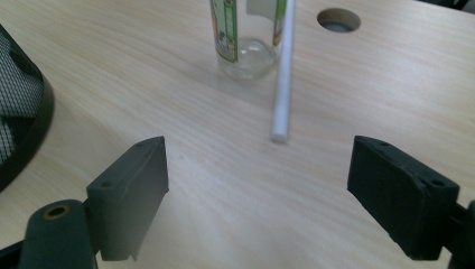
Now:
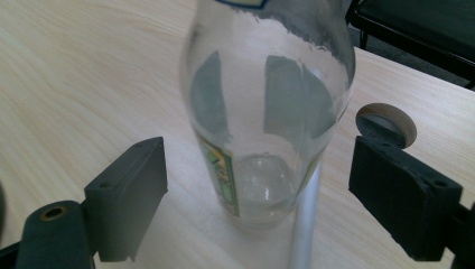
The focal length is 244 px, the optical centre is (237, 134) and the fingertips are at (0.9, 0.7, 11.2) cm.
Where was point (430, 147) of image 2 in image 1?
[371, 29]
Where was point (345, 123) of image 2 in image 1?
[307, 19]
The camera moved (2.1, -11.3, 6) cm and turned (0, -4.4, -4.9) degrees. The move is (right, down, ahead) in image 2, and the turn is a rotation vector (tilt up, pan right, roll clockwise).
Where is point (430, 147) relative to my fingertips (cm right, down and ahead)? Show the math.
Same point in image 1: (371, 29)
Lens distortion: small
With the camera's turn undone = (371, 29) rotated by (0, 4.4, 4.9) degrees = (406, 37)
Disparity in y = 37 - 147 = -110 px
Pixels from centre = 37 - 134 = -97 px
Depth = (focal length × move down - pixels from centre × move ahead) / disparity = (244 × (-11.3) - (-97) × 6) / (-110) = (-2757.2 - (-582)) / (-110) = -2175.2 / (-110) = 19.8 cm
Right of the camera ≈ 15.9 cm
Down from the camera ≈ 1.1 cm
Offset = (right, down, depth) - fingertips = (15.9, 1.1, 19.8) - (0.9, 0.7, 11.2) = (15.0, 0.4, 8.6) cm
Between the fingers? no
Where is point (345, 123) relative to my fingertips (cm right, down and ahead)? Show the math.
Same point in image 1: (307, 19)
Lens distortion: small
With the camera's turn undone = (307, 19) rotated by (0, 4.4, 4.9) degrees = (338, 23)
Disparity in y = 23 - 123 = -100 px
Pixels from centre = 23 - 134 = -111 px
Depth = (focal length × move down - pixels from centre × move ahead) / disparity = (244 × (-11.3) - (-111) × 6) / (-100) = (-2757.2 - (-666)) / (-100) = -2091.2 / (-100) = 20.9 cm
Right of the camera = (x - centre x) × depth / focal length = (345 - 237) × 20.9 / 244 = 9.3 cm
Down from the camera = (y - centre y) × depth / focal length = (123 - 134) × 20.9 / 244 = -0.9 cm
Offset = (right, down, depth) - fingertips = (9.3, -0.9, 20.9) - (0.9, 0.7, 11.2) = (8.4, -1.6, 9.7) cm
Between the fingers? no
